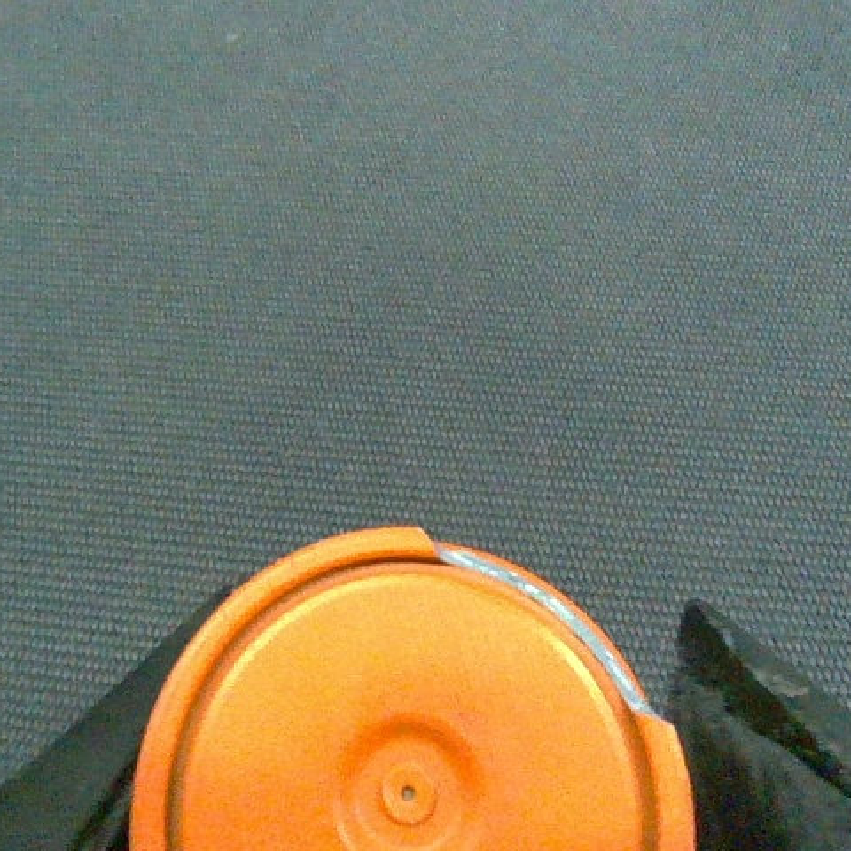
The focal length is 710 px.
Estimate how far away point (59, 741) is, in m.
0.068
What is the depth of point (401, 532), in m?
0.073
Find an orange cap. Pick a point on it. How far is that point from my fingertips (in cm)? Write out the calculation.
Where the fingertips would meet: at (438, 603), depth ≈ 10.1 cm
Orange cap: at (394, 692), depth ≈ 6.5 cm
Forward = object depth - fingertip depth = 6.5 - 10.1 = -3.6 cm
Right of the fingertips ≈ -0.7 cm
Down from the fingertips ≈ 0.0 cm
Distance = √(forward² + right² + down²) = √((-3.6)² + (-0.7)² + 0.0²) = 3.7 cm
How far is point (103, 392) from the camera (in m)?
0.167
